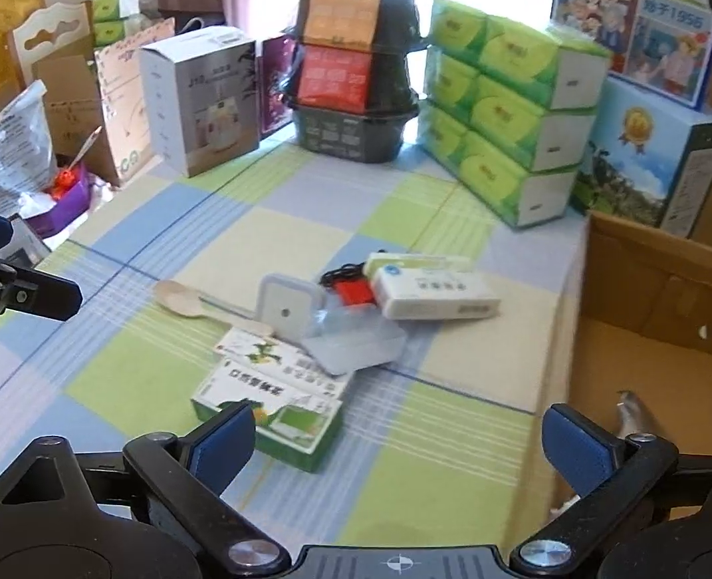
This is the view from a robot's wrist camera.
Query: Estimate the camera's range to the spot at (527, 369). I need it in cm. Return JSON.
Result: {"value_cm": 44.8}
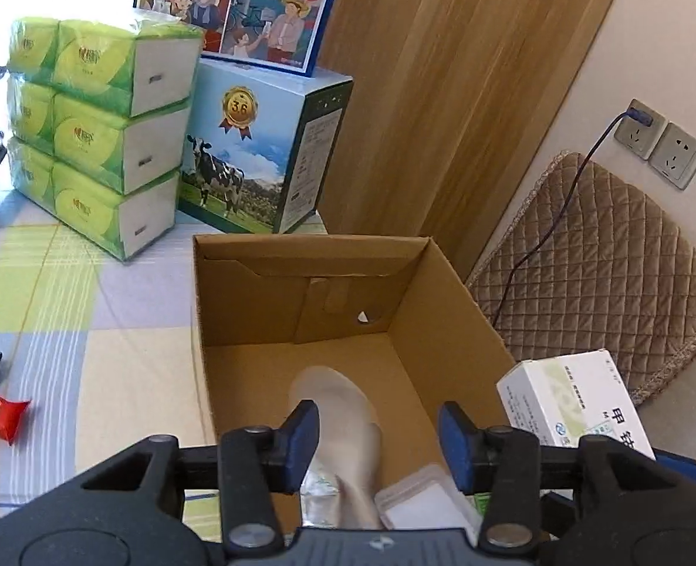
Query: Estimate the camera's range to the spot at (412, 64). I need it in cm. Return JSON.
Result: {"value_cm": 58.7}
